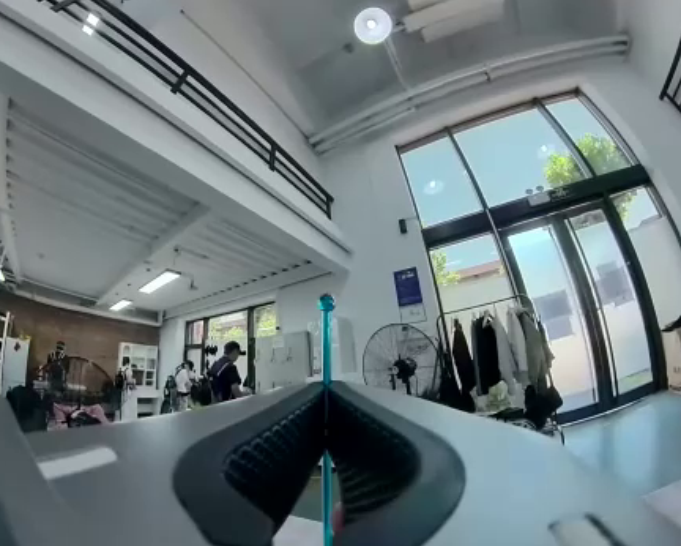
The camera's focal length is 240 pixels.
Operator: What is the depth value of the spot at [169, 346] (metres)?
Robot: About 4.82 meters from the camera.
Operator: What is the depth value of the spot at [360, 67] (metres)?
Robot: About 3.38 meters from the camera.
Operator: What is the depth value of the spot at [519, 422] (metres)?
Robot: About 1.69 meters from the camera.
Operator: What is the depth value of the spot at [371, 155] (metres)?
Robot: About 3.68 meters from the camera.
